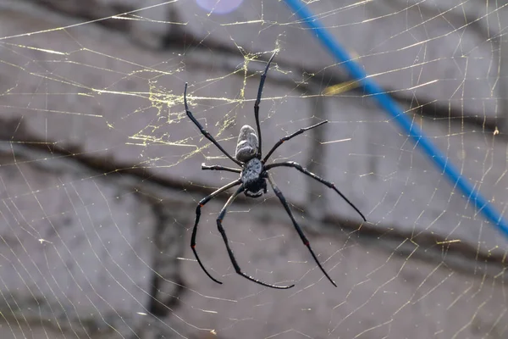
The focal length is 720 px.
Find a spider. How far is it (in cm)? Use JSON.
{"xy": [253, 180], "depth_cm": 26.9}
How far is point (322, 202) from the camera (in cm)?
31.7
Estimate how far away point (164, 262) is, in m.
0.301
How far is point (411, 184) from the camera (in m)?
0.330
